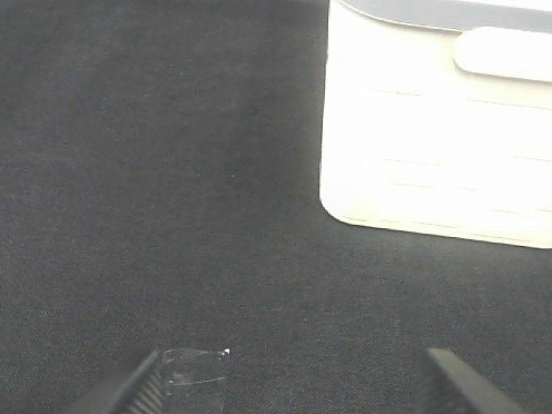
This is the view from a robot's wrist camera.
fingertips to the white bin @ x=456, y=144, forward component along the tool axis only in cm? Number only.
27.7
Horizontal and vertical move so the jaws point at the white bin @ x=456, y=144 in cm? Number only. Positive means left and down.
-12.0, -0.2
